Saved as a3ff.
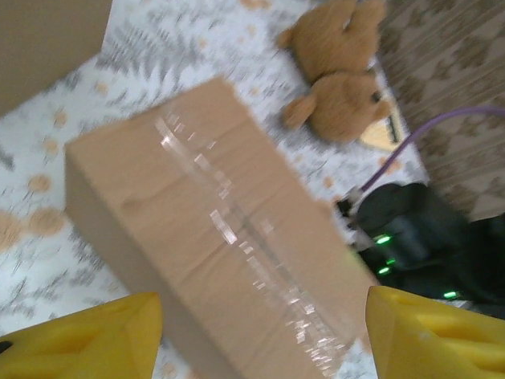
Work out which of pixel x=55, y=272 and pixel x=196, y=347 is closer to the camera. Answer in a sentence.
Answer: Pixel x=196, y=347 is closer to the camera.
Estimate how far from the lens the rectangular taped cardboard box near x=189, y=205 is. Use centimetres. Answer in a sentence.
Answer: I'd say 20.8cm.
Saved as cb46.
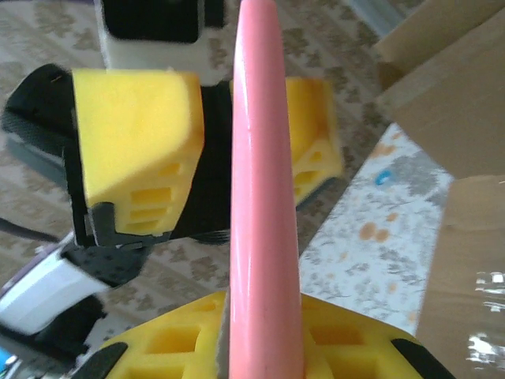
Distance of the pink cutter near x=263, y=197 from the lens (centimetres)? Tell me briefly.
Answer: Around 5.0cm.
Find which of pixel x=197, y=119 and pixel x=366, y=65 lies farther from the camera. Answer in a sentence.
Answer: Pixel x=366, y=65 is the more distant one.
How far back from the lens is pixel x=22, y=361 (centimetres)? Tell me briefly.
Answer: About 35.2cm.
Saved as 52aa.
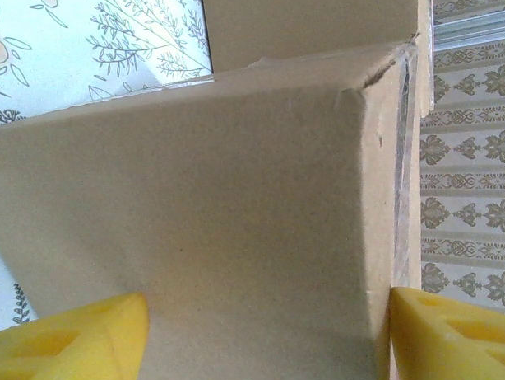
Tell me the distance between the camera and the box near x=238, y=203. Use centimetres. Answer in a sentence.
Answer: It's roughly 6.8cm from the lens.
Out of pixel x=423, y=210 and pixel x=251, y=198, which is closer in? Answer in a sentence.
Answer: That would be pixel x=251, y=198.
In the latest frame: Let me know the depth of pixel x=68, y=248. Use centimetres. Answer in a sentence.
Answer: It's roughly 10.9cm from the lens.
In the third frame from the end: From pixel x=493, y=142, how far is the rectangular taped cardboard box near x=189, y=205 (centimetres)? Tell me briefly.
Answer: About 69.5cm.
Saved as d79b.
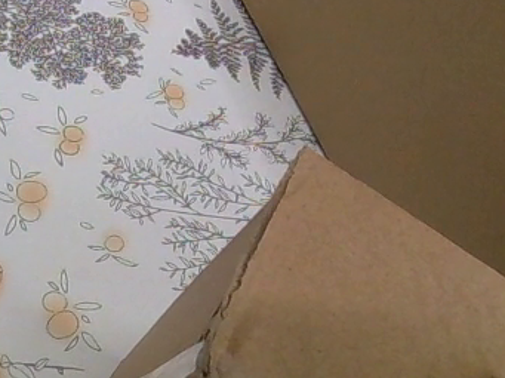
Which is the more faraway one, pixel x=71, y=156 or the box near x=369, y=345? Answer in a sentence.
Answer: It's pixel x=71, y=156.
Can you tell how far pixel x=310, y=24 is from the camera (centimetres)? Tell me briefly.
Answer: Roughly 31.3cm.
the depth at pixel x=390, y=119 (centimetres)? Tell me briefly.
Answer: Roughly 28.0cm from the viewpoint.
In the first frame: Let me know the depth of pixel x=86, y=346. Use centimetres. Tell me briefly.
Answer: Maybe 6.3cm.
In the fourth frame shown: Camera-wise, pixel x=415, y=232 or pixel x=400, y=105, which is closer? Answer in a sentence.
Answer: The nearer one is pixel x=415, y=232.
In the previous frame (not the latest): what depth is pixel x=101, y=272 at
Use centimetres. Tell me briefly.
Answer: Around 10.4cm.
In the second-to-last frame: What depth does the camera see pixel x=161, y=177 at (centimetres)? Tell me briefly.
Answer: Around 7.6cm.
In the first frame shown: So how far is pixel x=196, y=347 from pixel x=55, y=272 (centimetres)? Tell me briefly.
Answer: ~16.3cm
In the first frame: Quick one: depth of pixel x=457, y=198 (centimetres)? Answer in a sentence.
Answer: It's 70.6cm away.
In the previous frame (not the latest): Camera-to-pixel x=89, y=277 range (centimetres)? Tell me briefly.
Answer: Looks like 11.0cm.
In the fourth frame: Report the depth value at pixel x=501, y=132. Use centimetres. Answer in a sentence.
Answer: It's 23.1cm away.
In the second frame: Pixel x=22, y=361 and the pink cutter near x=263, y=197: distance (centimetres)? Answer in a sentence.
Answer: It comes to 45.0cm.
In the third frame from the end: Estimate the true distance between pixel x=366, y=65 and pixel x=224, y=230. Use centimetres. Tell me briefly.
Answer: Around 76.3cm, point to point.
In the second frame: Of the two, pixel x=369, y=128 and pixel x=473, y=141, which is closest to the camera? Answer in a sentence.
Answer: The nearer one is pixel x=473, y=141.
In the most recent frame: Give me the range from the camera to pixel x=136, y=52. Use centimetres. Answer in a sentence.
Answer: It's about 29.4cm away.
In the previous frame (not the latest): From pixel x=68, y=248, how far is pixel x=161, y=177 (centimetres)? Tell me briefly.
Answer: Estimated: 5.7cm.
